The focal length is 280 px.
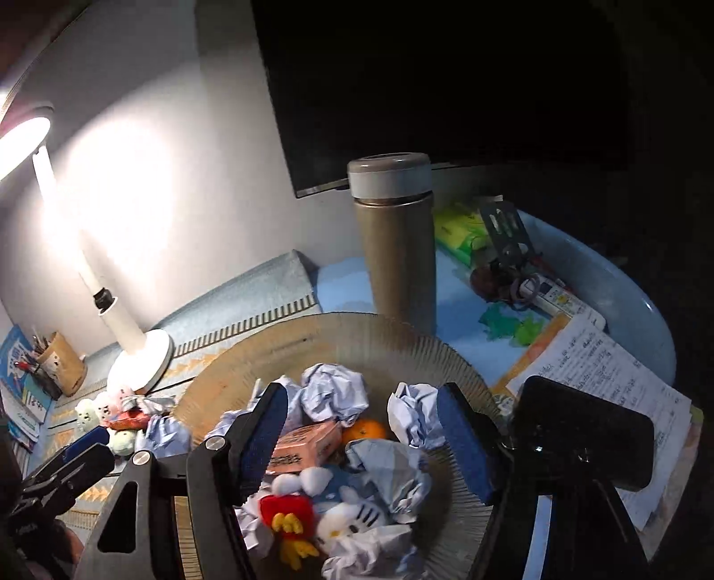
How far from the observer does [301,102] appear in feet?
0.742

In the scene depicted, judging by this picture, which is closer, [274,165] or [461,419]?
[461,419]

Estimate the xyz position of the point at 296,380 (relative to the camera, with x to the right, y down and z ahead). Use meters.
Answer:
(-0.064, 0.065, 0.267)

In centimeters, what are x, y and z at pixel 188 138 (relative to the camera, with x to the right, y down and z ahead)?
(-25.0, -25.9, 28.0)

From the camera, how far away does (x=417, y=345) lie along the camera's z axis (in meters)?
0.225

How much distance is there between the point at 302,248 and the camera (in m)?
0.449

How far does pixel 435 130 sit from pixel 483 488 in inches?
14.11

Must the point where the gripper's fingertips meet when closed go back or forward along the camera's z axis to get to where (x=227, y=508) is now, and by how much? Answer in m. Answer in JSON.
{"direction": "back", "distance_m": 0.081}

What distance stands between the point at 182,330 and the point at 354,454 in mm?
399

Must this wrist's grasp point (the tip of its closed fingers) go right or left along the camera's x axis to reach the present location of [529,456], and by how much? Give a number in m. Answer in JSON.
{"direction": "right", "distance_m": 0.049}

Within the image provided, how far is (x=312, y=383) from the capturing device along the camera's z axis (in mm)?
231

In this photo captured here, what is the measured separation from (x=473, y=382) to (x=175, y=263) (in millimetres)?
463

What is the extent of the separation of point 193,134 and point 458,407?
0.448 metres

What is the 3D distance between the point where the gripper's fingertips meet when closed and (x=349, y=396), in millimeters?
90

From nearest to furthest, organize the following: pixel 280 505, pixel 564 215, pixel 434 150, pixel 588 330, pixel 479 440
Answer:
1. pixel 479 440
2. pixel 280 505
3. pixel 588 330
4. pixel 434 150
5. pixel 564 215

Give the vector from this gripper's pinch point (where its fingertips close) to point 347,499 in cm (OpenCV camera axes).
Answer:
(-0.9, 8.3, 2.1)

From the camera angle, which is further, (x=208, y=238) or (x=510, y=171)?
(x=510, y=171)

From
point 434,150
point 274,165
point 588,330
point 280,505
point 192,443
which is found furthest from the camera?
point 274,165

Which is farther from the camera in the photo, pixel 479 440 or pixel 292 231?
pixel 292 231

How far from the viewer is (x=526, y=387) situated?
0.210m

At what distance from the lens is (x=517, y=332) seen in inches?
11.49

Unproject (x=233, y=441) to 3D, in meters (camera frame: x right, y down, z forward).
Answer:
(-0.040, 0.039, 0.073)

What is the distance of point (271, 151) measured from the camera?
339mm

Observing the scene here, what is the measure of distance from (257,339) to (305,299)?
162 mm

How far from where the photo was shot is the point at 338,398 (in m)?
0.215

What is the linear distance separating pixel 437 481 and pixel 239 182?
17.23 inches

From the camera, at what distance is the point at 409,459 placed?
0.536ft
